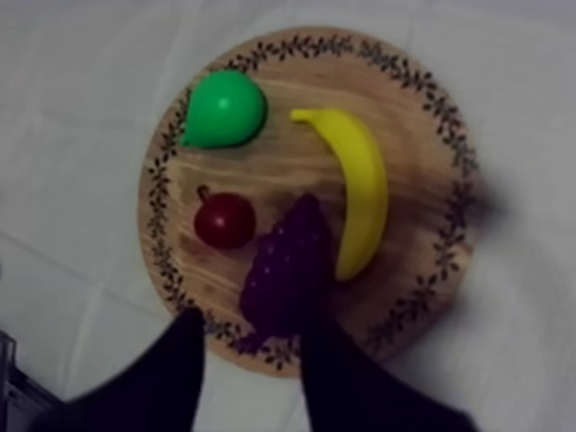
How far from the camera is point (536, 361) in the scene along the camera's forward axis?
1.016ft

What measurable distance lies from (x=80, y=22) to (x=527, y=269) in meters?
0.57

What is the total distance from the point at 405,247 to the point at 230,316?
0.519 feet

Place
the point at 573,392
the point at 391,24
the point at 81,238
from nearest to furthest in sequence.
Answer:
1. the point at 573,392
2. the point at 391,24
3. the point at 81,238

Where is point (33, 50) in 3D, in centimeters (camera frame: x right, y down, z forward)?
(-34.8, -22.9, 52.6)

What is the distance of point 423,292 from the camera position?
0.34m

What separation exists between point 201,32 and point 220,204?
20.2 centimetres

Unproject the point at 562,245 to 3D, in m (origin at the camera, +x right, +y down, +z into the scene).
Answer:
(0.219, 0.023, 0.315)

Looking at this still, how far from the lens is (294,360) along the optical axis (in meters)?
0.36

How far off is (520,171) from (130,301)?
14.79 inches

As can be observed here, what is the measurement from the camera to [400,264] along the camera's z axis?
1.136 ft

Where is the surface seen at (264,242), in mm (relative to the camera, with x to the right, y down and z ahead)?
(-18, 20, 343)

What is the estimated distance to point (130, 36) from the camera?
1.542ft

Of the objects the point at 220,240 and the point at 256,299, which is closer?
the point at 256,299

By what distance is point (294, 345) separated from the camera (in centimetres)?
36.0

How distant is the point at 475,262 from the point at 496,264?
18mm

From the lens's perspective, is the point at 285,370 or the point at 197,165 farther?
the point at 197,165

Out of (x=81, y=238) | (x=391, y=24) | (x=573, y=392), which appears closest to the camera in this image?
(x=573, y=392)

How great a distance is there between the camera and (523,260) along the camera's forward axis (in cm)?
32.4

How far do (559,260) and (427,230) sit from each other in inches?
4.46

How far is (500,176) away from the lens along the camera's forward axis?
338 millimetres

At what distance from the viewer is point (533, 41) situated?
340 millimetres

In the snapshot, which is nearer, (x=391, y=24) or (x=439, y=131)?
(x=439, y=131)
